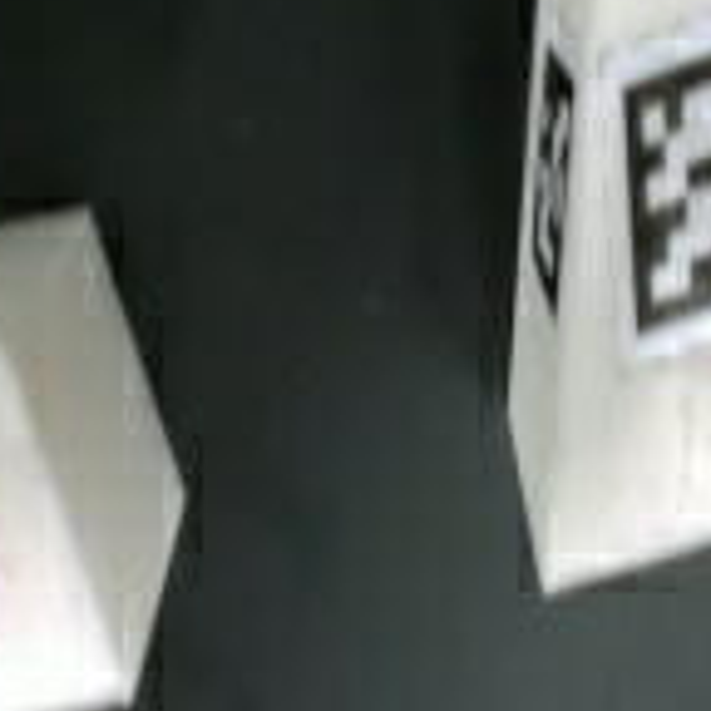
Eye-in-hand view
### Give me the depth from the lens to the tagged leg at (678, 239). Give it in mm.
approx. 100 mm

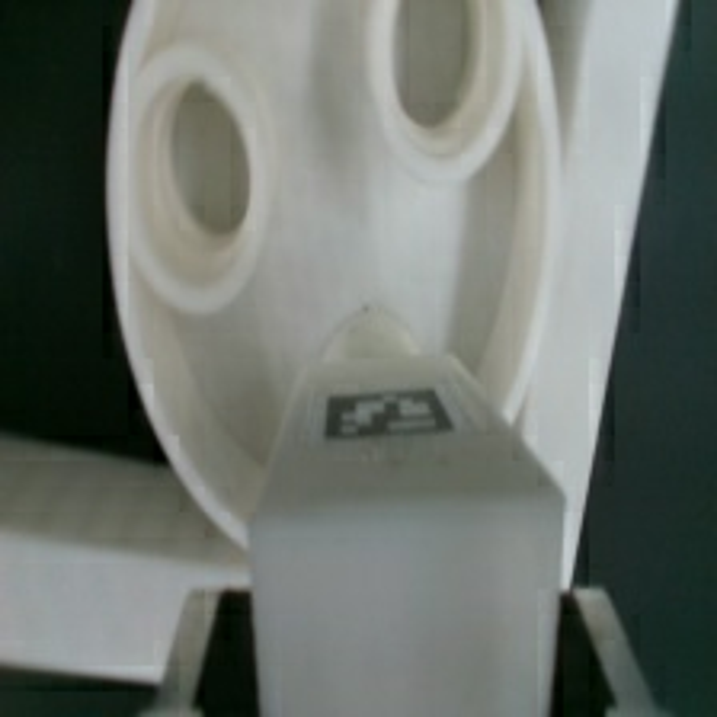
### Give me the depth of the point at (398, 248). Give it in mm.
approx. 139 mm

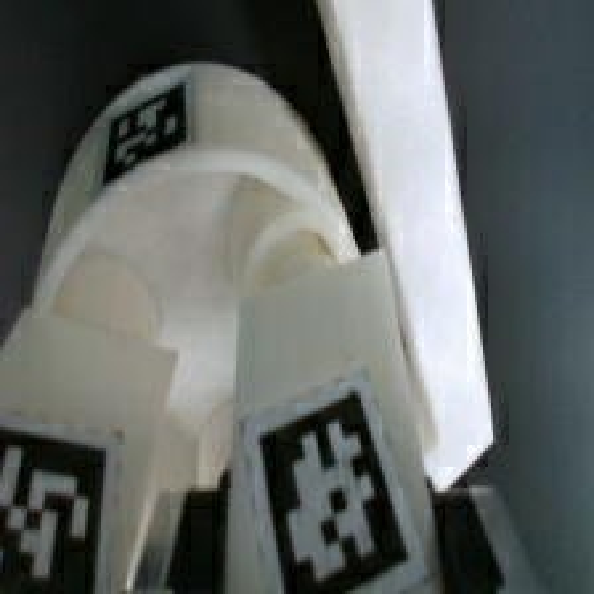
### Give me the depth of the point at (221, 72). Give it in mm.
approx. 114 mm

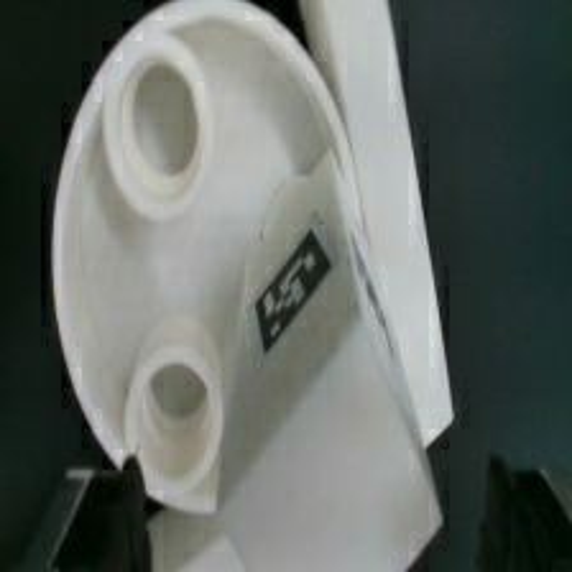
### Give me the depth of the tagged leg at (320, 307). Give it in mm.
approx. 89 mm

